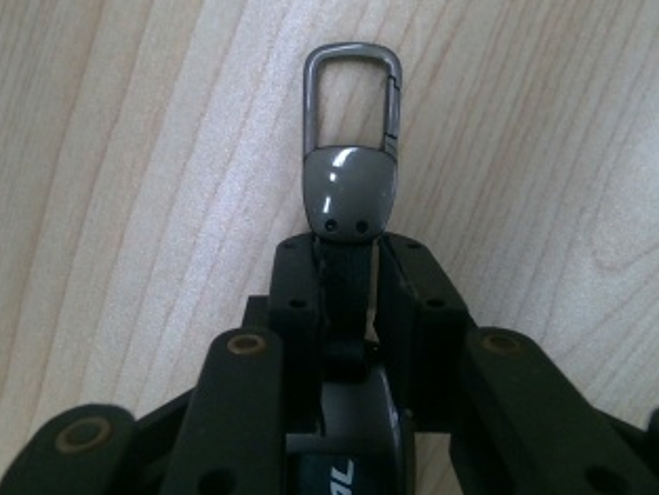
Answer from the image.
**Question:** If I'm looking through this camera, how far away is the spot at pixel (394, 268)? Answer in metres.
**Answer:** Maybe 0.084 m.

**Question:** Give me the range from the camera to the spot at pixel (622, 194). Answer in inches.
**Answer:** The spot at pixel (622, 194) sits about 4.2 in away.

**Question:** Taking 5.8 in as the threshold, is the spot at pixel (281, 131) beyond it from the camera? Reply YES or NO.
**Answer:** NO

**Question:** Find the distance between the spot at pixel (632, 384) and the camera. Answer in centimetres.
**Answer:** Roughly 11.8 cm from the viewpoint.

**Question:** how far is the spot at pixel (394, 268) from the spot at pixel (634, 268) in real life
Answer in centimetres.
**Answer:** My estimate is 6.5 cm.

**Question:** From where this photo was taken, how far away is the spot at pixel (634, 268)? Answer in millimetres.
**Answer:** 111 mm or so.

